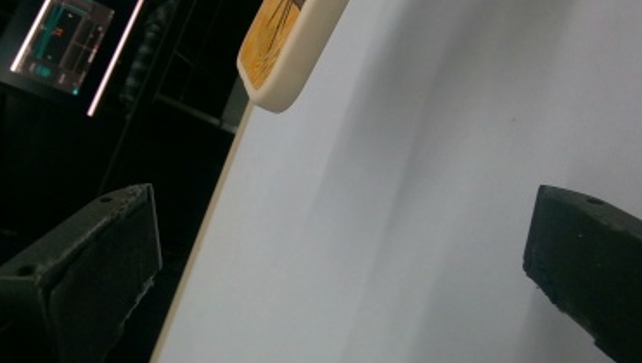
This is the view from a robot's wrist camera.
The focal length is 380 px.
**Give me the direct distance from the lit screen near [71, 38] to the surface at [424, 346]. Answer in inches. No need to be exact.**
72 in.

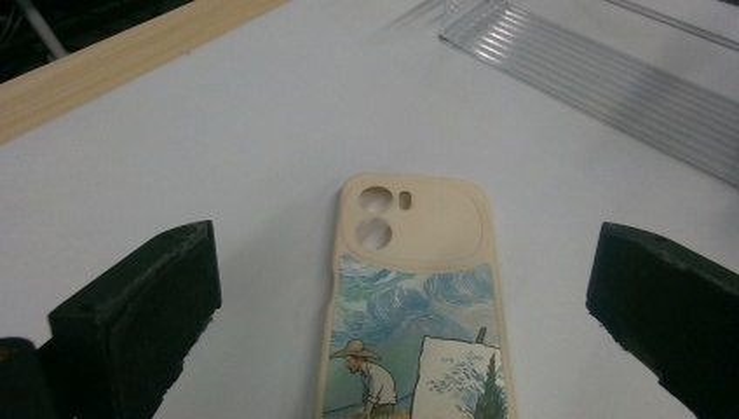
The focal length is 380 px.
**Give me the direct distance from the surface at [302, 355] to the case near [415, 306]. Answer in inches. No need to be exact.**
2 in.

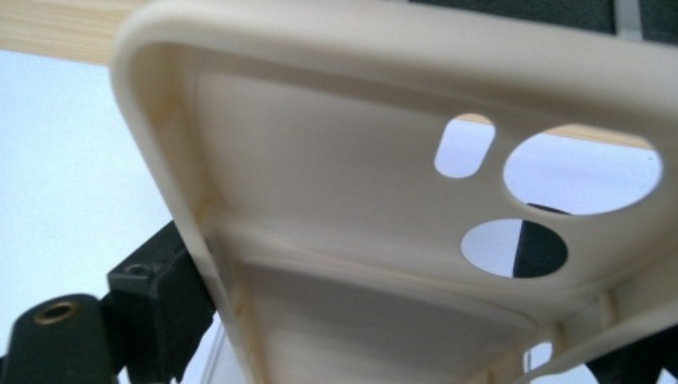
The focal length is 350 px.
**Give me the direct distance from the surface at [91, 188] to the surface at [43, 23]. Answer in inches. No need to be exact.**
7 in.

